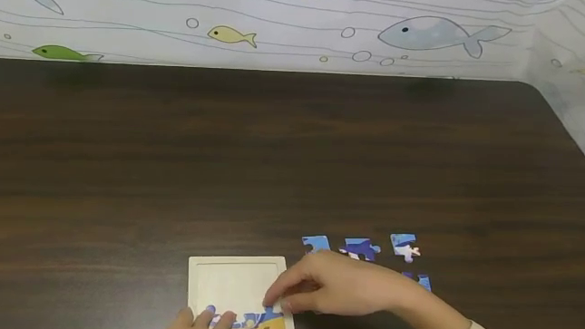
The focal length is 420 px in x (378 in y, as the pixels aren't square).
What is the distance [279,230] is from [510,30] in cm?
43.2

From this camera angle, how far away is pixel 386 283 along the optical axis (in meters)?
0.385

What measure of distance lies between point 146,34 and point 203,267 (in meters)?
0.368

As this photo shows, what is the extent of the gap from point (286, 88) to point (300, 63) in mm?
66

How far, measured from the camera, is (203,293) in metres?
0.441

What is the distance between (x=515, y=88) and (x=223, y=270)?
24.52 inches

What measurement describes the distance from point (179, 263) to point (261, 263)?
9.2 cm

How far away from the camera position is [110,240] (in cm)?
45.9

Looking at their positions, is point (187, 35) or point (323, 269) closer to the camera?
point (323, 269)

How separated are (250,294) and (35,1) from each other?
494mm

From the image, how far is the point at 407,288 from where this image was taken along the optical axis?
384 mm

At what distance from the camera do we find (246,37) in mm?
591

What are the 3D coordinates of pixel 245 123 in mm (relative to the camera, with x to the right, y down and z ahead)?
(-71, -69, 623)

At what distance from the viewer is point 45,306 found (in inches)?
15.63

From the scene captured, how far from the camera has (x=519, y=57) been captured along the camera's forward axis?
72.5 cm

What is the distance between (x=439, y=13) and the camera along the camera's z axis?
571 mm

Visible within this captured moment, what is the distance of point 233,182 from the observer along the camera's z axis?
1.799 feet

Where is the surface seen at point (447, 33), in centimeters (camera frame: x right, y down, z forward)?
(20.7, -19.8, 60.3)

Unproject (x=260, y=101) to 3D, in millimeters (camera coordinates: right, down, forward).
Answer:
(-52, -111, 664)
